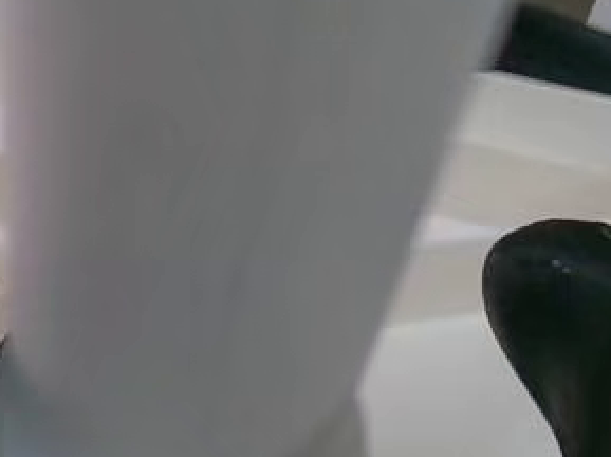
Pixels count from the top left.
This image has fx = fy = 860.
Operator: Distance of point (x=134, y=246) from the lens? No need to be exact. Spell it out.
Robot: six centimetres
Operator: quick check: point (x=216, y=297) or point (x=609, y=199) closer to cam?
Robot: point (x=216, y=297)
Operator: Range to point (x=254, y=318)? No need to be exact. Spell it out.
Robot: six centimetres
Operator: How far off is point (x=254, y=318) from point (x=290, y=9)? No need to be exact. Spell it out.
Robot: two centimetres
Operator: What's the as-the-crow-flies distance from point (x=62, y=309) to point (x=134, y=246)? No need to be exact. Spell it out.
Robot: one centimetre
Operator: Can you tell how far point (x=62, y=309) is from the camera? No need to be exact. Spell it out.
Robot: six centimetres
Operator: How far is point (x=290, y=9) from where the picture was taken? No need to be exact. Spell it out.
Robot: five centimetres
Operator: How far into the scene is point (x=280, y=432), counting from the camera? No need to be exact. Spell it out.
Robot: seven centimetres
